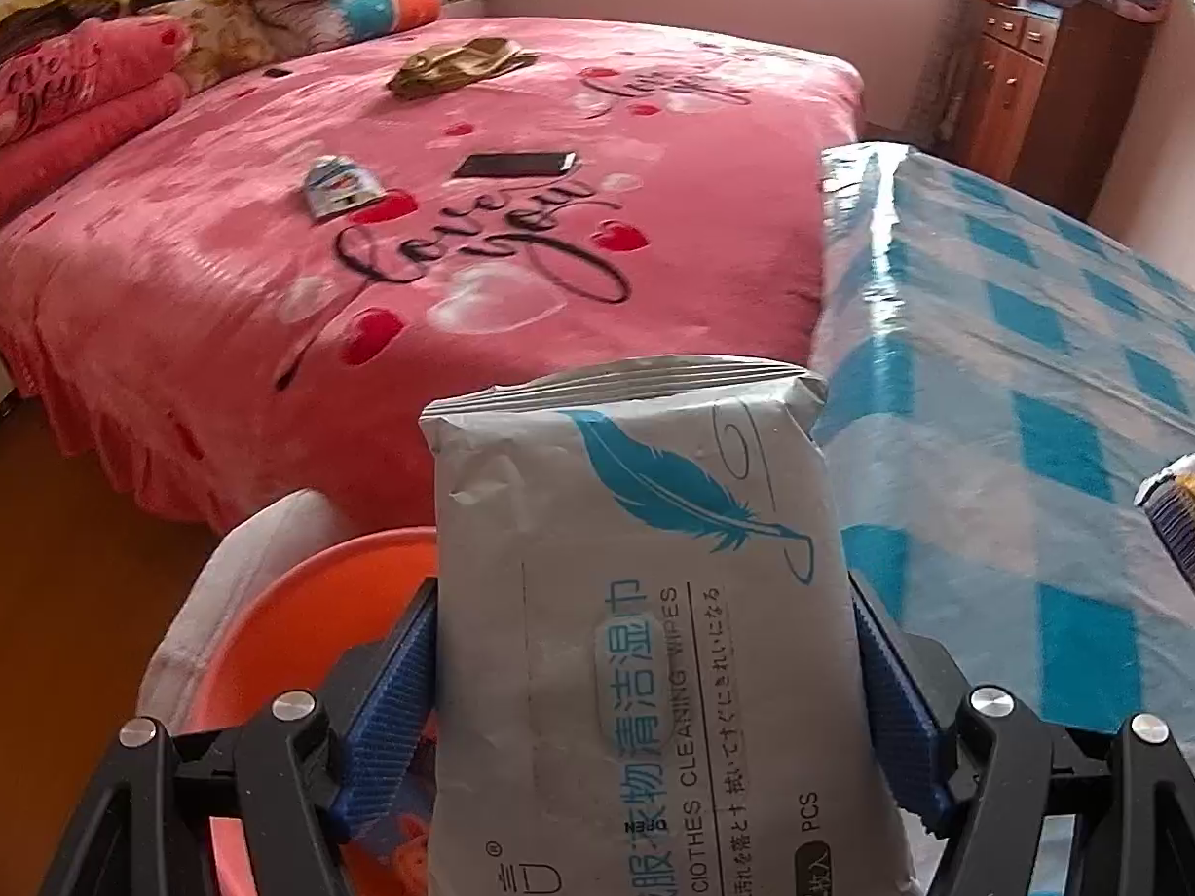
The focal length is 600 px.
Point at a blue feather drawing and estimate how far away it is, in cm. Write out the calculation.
Position in the image: (659, 488)
Edges: (670, 530), (703, 468)
Size in pixels = √((703 - 670)² + (530 - 468)²) = 70 px
Physical size ≈ 1.3 cm
Depth = focal length · physical size / size in pixels = 600 · 1.3 / 70 = 11.1 cm
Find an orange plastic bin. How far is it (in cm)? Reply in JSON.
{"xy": [340, 598], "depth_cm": 25.1}
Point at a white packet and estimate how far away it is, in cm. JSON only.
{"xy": [664, 827], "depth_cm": 7.9}
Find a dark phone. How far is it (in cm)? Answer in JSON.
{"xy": [486, 163], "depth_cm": 64.8}
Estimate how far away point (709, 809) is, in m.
0.080
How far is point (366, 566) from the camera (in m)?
0.254
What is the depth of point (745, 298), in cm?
45.9
